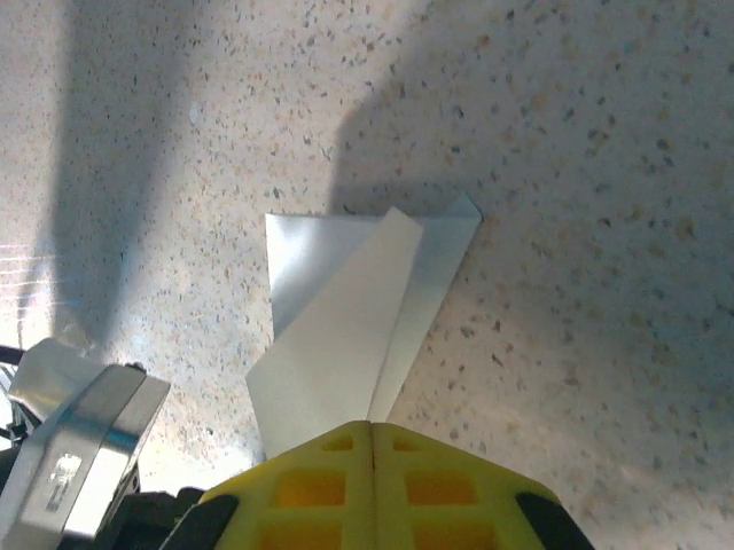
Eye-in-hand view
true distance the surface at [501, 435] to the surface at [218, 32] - 200 millimeters
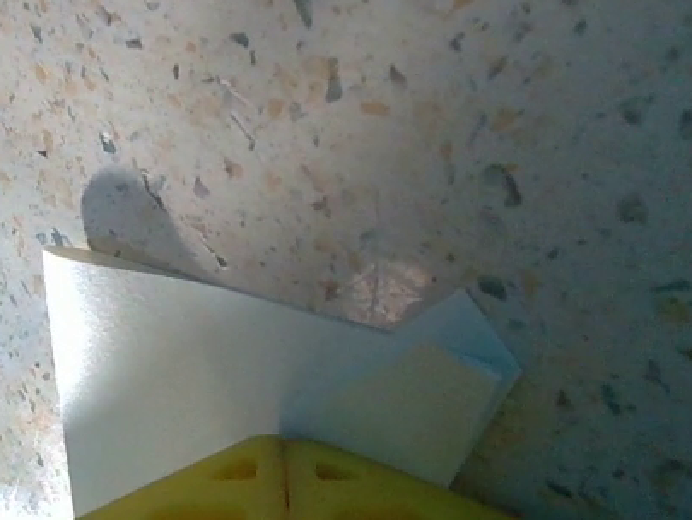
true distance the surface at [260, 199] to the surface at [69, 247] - 49 millimeters
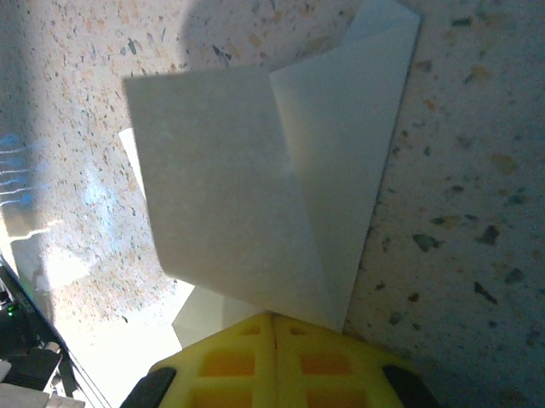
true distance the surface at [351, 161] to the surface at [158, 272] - 98 millimeters
